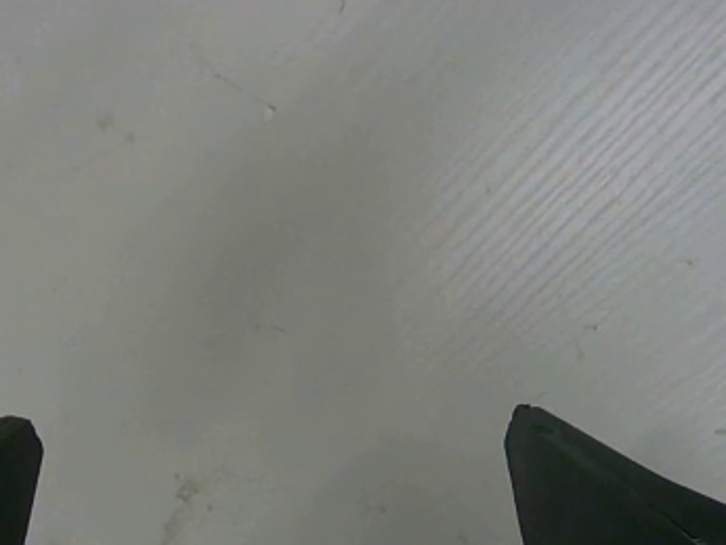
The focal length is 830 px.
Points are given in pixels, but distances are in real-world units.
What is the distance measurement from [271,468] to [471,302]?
0.265 feet

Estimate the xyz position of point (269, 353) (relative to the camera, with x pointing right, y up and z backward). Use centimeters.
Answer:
(-2.9, -2.5, -25.5)

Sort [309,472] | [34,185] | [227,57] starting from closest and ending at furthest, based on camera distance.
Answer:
[309,472], [227,57], [34,185]

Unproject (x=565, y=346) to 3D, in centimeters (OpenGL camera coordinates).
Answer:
(5.3, -2.0, -22.1)

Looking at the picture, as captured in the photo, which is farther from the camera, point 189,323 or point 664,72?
point 189,323

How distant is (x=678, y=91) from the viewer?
0.215m

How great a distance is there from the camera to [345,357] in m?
0.245

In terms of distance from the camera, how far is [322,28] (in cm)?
25.6

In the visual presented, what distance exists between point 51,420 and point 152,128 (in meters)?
0.110

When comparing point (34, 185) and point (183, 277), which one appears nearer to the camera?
point (183, 277)

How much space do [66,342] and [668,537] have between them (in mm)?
244

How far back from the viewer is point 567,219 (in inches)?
8.80

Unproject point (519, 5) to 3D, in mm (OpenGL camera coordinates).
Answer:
(42, 72, -233)

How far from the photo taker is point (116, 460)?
0.276 meters

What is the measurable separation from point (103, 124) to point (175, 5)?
0.048 m

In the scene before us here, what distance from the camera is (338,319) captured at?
24.7cm

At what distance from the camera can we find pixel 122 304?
27.9 centimetres

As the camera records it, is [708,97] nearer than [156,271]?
Yes

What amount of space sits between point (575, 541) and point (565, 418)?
0.364ft

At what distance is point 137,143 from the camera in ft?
0.921

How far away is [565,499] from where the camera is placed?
116mm

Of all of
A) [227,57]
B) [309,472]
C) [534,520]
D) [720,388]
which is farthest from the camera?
[227,57]

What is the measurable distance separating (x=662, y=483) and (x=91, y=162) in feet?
0.774
